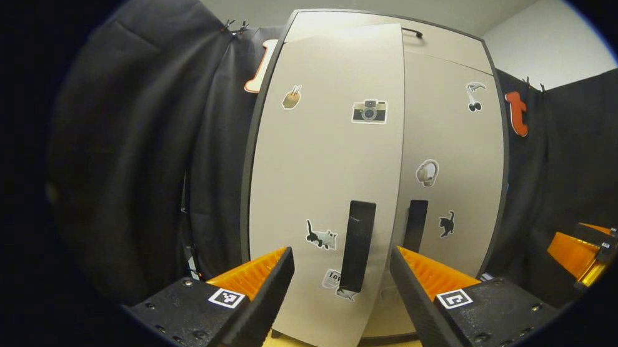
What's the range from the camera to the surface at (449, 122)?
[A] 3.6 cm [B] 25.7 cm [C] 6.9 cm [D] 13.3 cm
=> B
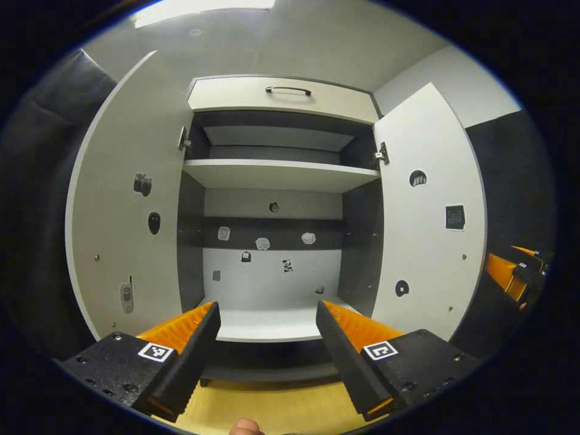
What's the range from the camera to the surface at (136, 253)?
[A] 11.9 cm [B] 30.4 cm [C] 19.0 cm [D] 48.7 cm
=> C
